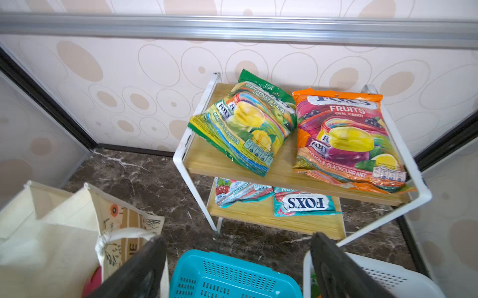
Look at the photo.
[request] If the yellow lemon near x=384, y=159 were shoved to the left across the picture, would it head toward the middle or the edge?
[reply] The middle.
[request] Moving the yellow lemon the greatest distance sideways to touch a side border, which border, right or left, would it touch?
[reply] Left.
